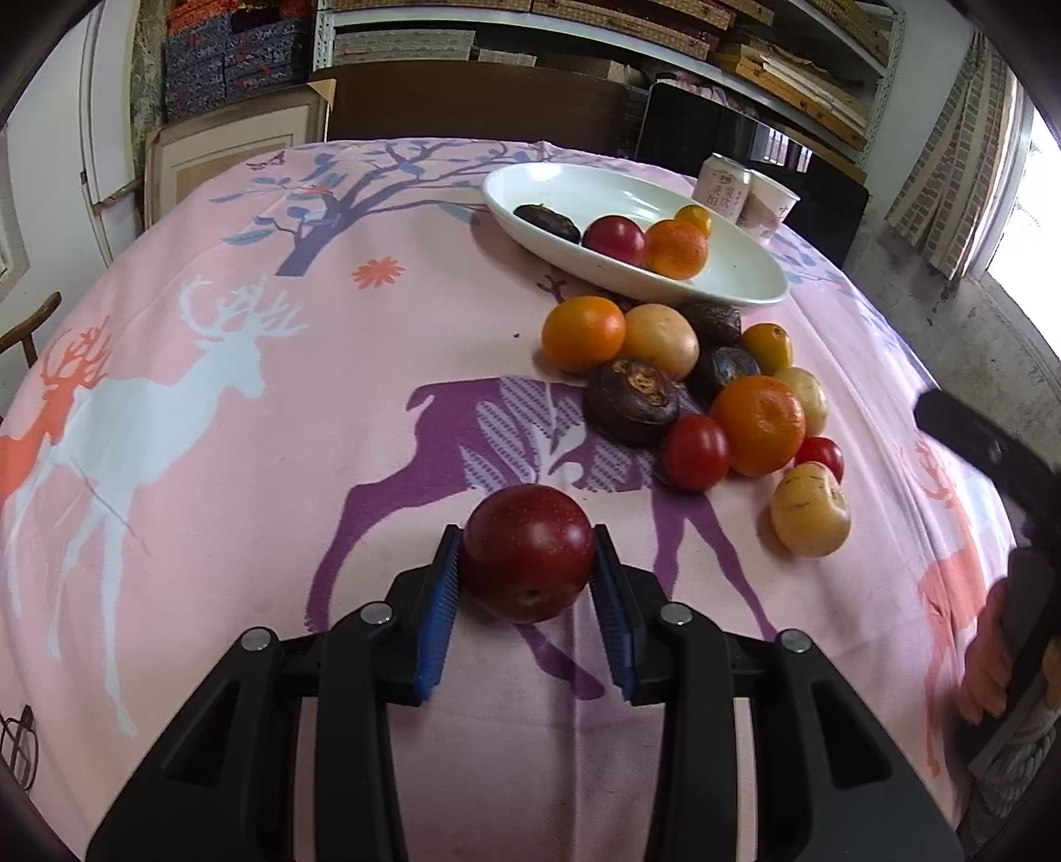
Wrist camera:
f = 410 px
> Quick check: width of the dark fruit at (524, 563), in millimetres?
~35 millimetres.
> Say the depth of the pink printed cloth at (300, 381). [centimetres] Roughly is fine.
~16 centimetres.
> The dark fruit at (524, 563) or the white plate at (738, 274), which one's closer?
The dark fruit.
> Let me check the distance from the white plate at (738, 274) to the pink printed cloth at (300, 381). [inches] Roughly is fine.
~14 inches.
